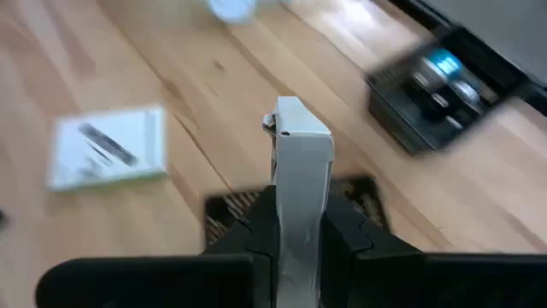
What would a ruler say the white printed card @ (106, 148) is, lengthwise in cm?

around 11.8 cm

